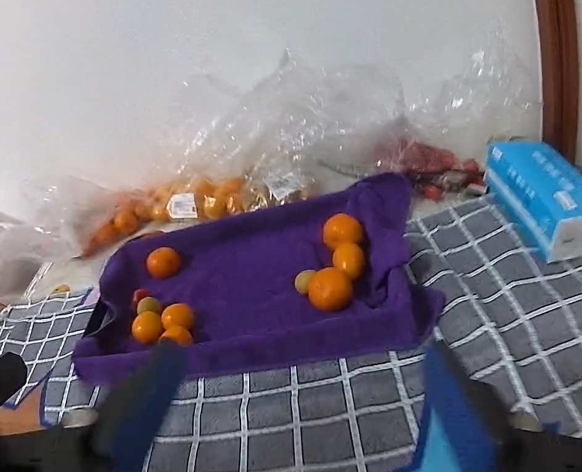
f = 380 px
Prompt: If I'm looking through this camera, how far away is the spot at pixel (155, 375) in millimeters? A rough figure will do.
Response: 89 mm, roughly.

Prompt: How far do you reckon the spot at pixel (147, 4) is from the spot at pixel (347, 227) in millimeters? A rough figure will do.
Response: I'd say 460 mm.

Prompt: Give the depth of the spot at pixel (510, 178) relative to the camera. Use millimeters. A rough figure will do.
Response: Estimated at 360 mm.

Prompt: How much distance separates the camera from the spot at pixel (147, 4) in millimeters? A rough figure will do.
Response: That's 480 mm.

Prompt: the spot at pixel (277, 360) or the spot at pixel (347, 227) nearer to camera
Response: The spot at pixel (277, 360) is closer to the camera.

